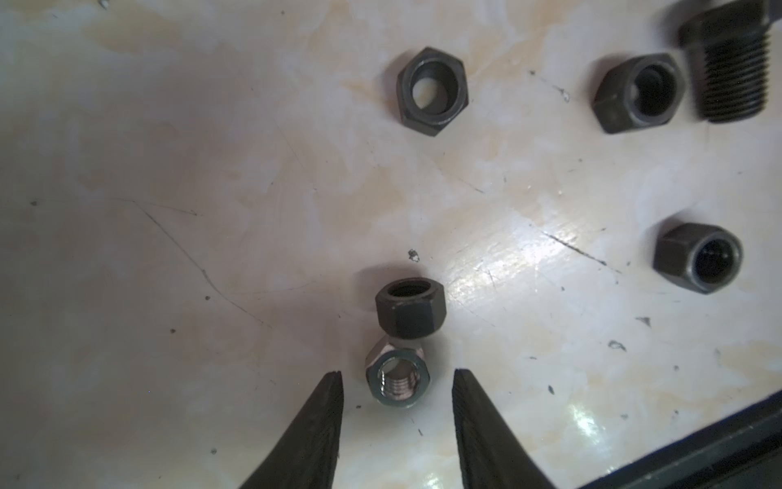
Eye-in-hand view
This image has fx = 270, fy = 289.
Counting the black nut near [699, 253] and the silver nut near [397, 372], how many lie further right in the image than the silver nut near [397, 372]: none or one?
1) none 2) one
2

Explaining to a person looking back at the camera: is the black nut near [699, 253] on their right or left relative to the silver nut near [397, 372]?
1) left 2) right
1

